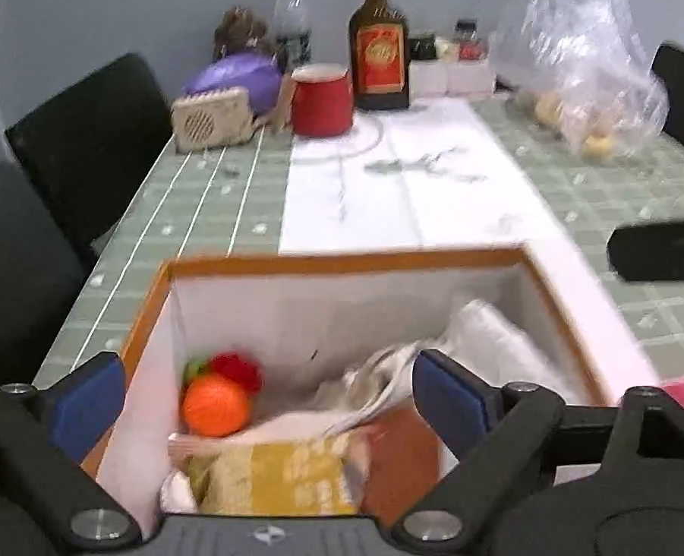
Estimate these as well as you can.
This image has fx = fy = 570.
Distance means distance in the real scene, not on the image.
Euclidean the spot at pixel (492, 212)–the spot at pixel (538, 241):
71 mm
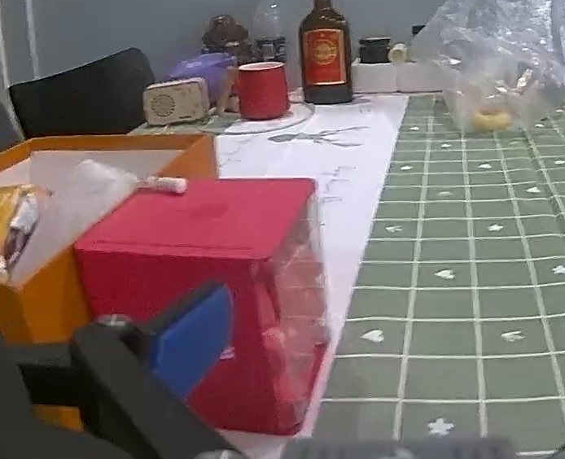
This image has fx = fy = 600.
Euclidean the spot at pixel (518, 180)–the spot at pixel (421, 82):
541 mm
